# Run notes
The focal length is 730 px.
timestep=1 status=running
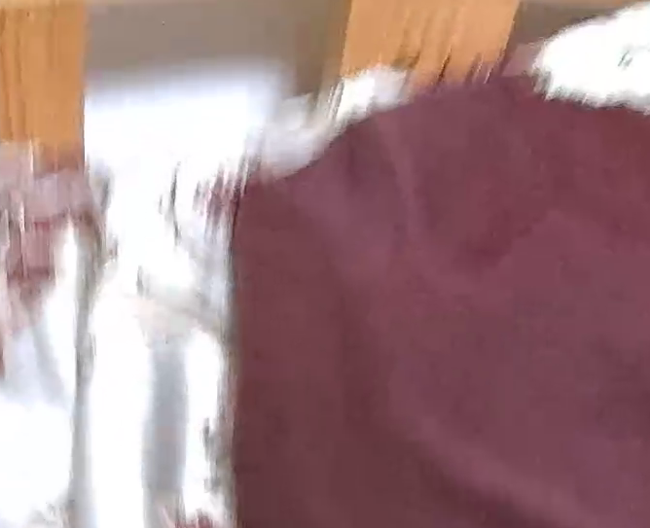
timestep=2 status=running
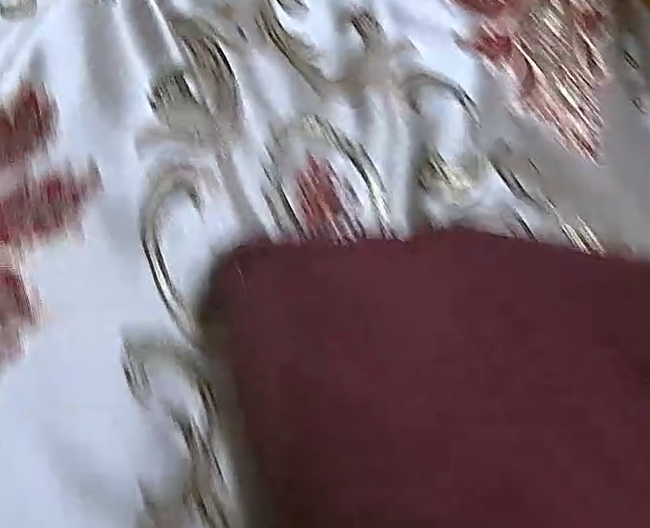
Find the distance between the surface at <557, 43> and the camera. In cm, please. 42.4 cm.
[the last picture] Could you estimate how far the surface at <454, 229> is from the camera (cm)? 30.7 cm.
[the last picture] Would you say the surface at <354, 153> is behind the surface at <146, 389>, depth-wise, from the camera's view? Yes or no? Yes.
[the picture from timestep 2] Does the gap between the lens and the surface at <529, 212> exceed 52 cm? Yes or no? No.
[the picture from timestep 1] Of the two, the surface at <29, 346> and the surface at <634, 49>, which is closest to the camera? The surface at <29, 346>.
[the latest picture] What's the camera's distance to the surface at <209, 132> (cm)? 29.9 cm.
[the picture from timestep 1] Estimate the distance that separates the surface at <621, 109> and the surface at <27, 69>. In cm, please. 30.0 cm.
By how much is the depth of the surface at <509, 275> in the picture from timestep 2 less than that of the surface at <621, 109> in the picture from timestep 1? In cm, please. 6.1 cm.
